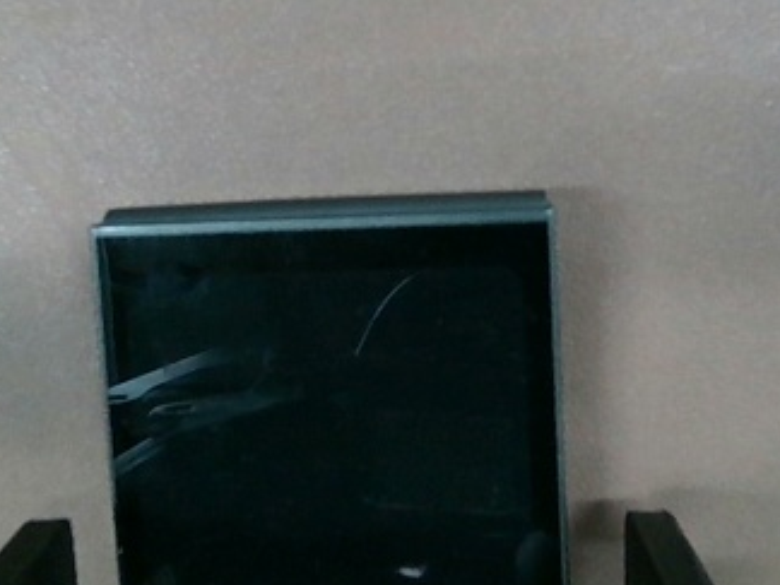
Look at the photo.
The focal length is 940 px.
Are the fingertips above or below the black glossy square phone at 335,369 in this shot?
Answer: below
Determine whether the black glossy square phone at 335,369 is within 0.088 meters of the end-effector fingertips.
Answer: yes
